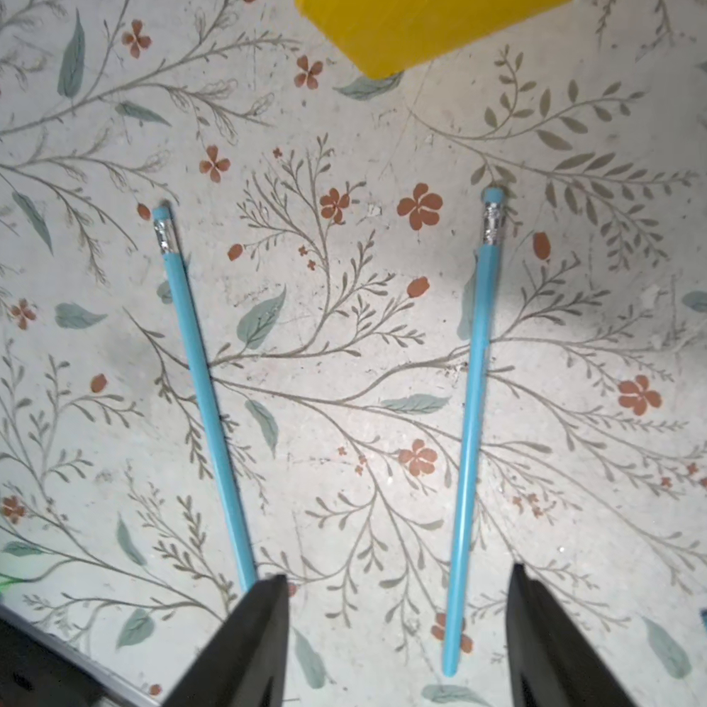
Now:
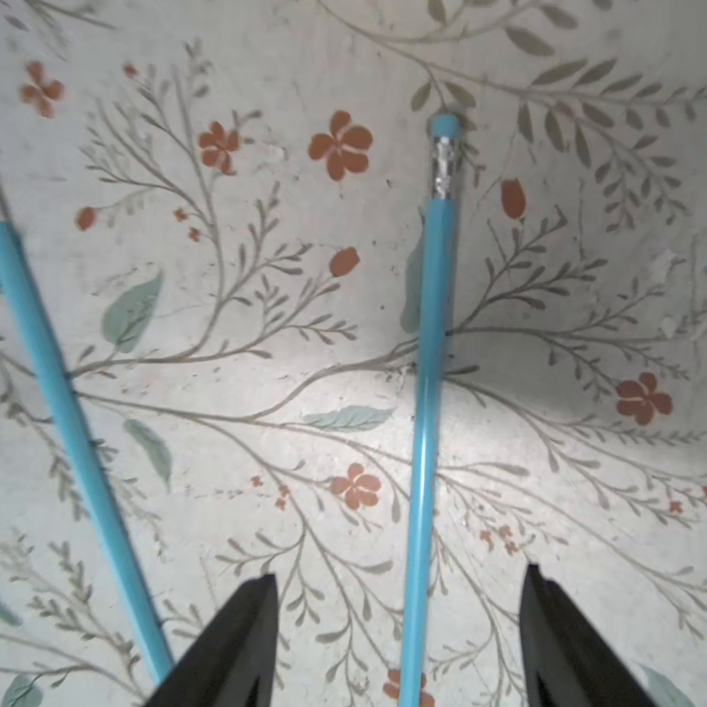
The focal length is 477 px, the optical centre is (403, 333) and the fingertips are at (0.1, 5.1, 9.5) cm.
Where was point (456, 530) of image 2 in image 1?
[494, 495]
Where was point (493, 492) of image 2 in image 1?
[523, 465]
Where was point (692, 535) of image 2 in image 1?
[680, 506]
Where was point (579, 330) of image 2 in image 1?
[590, 341]
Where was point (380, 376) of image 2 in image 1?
[440, 372]
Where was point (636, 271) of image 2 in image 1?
[631, 299]
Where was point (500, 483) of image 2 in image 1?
[529, 458]
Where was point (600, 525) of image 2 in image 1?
[607, 495]
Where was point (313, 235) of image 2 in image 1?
[396, 268]
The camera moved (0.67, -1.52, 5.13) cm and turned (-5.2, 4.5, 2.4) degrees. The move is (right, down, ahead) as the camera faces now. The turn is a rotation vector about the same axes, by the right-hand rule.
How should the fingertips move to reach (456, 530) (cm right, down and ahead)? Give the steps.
Same point in image 1: (494, 495)
Lens distortion: small
With the camera's turn undone = (494, 495) rotated by (5.2, -4.5, -2.4) degrees = (459, 443)
Disparity in y = 443 − 530 = -87 px
Pixels from centre = 443 − 333 = 110 px
Depth = (focal length × move down − pixels from centre × move ahead) ÷ disparity = (477 × (-1.52) − 110 × 5.13) ÷ (-87) = (-725.04 − 564.3) ÷ (-87) = -1289.34 ÷ (-87) = 14.8 cm
Right of the camera ≈ 1.6 cm
Down from the camera ≈ 5.7 cm
From the fingertips = (right, down, depth) − fingertips = (1.6, 5.7, 14.8) − (0.1, 5.1, 9.5) = (1.5, 0.6, 5.3) cm
Between the fingers? no
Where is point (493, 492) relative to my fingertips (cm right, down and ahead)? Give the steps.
Same point in image 1: (523, 465)
Lens distortion: small
With the camera's turn undone = (523, 465) rotated by (5.2, -4.5, -2.4) degrees = (486, 413)
Disparity in y = 413 − 492 = -79 px
Pixels from centre = 413 − 333 = 80 px
Depth = (focal length × move down − pixels from centre × move ahead) ÷ disparity = (477 × (-1.52) − 80 × 5.13) ÷ (-79) = (-725.04 − 410.4) ÷ (-79) = -1135.44 ÷ (-79) = 14.4 cm
Right of the camera ≈ 2.7 cm
Down from the camera ≈ 4.5 cm
From the fingertips = (right, down, depth) − fingertips = (2.7, 4.5, 14.4) − (0.1, 5.1, 9.5) = (2.6, -0.6, 4.9) cm
Between the fingers? no
